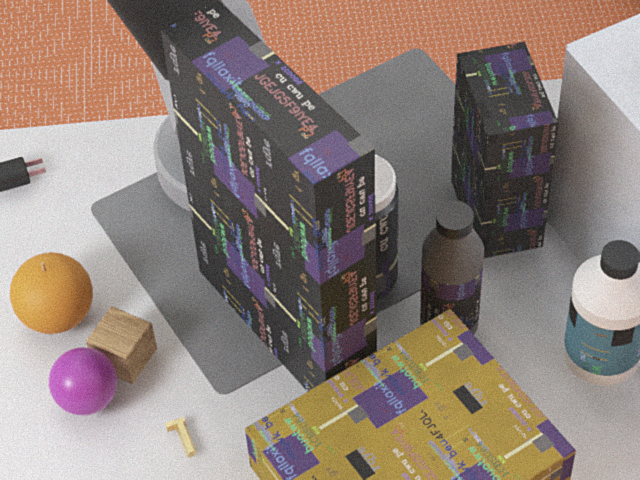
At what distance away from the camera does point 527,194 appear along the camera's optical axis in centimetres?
134.9

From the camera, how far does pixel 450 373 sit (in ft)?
4.154

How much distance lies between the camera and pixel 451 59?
2.845m

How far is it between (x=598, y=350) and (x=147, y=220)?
1.431 ft

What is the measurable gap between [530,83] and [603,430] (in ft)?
0.971

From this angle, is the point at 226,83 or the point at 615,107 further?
the point at 615,107

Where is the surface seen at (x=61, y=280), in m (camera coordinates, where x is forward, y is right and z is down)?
(1.336, -0.221, 0.035)

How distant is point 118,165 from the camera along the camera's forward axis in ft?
4.911

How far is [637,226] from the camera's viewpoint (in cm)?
127.4

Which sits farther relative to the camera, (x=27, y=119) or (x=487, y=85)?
(x=27, y=119)

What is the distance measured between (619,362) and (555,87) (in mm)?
348

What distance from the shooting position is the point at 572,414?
1.311 metres

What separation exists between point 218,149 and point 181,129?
0.203 feet

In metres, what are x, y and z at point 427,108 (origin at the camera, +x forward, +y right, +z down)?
(1.525, 0.105, -0.128)

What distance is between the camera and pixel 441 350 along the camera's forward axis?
4.199ft

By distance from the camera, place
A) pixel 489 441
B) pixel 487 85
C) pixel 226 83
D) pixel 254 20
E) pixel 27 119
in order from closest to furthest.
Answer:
pixel 226 83
pixel 489 441
pixel 487 85
pixel 254 20
pixel 27 119

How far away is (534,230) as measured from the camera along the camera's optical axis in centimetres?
139.2
